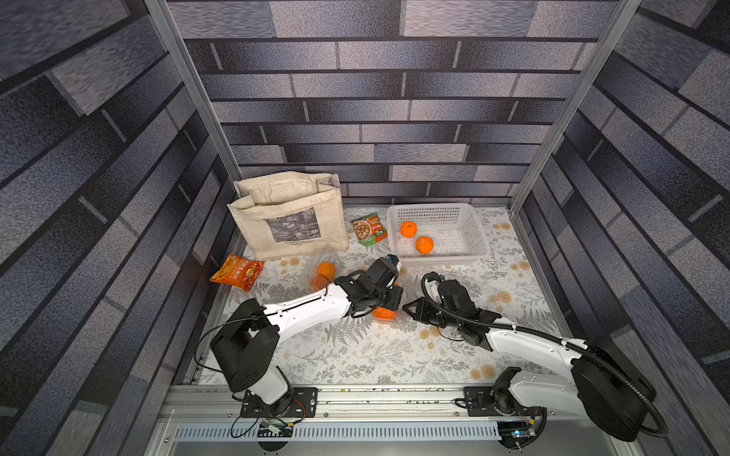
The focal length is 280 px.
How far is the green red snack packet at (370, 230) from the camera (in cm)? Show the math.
Actual span ≈ 12.7 cm
Edge pixels: (363, 217), (376, 243)
Span in pixels = √((376 − 363)² + (243 − 217)²) = 29 px
Depth = focal length × actual span ÷ span in pixels = 280 × 12.7 ÷ 29 = 122.6 cm
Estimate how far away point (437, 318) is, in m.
0.731
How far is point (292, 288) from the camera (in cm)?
98.2
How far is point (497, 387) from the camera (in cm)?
67.8
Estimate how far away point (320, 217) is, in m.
0.961
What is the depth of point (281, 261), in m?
1.053
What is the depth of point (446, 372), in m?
0.809
